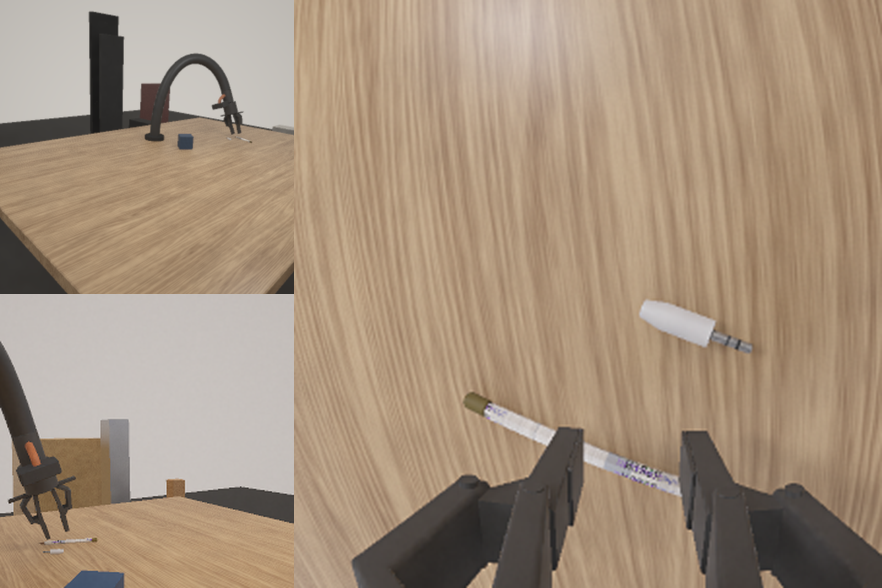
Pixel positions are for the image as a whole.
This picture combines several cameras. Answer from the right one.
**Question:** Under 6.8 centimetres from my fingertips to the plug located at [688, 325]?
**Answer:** Yes

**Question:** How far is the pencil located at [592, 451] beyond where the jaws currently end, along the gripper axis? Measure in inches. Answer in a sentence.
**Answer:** Along the gripper's pointing direction, the pencil located at [592, 451] lies ahead of the fingertips by 1.2 inches.

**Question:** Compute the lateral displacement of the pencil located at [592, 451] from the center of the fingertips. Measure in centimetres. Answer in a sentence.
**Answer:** The lateral shift required before the jaws line up with the pencil located at [592, 451] is 1.6 centimetres to the left.

